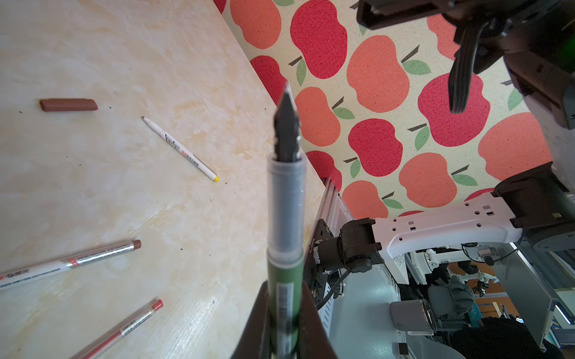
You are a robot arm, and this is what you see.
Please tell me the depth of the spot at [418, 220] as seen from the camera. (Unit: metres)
Looks like 0.360 metres.

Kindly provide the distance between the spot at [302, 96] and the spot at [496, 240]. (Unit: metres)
Just about 0.540 metres.

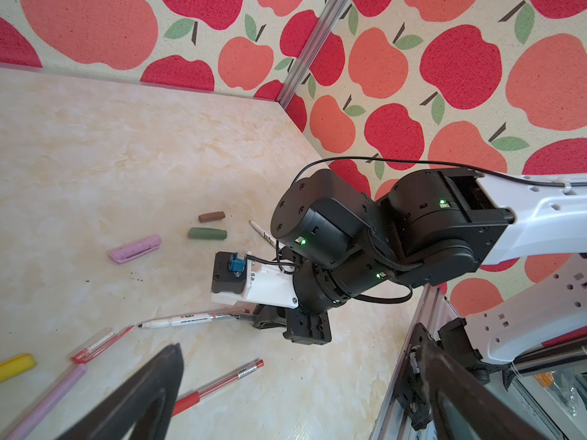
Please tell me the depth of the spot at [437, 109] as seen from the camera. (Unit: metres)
Looks like 0.621 metres.

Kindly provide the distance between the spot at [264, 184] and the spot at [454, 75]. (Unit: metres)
Just about 0.527 metres.

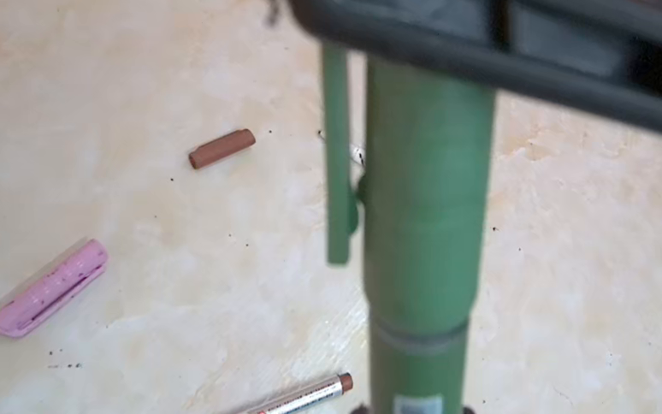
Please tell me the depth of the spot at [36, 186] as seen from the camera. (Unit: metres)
Looks like 0.359 metres.

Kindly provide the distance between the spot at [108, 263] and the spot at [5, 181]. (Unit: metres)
Just about 0.073 metres.

